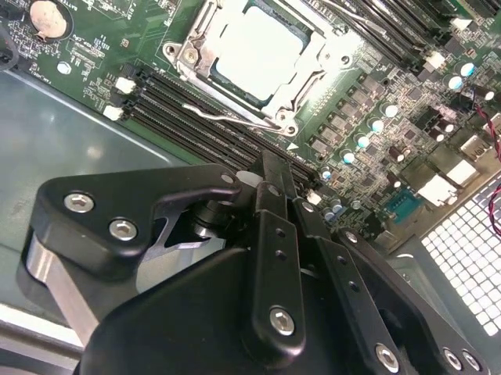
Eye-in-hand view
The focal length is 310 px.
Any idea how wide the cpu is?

around 1.9in

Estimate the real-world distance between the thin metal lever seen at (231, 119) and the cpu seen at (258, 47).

around 2.0in

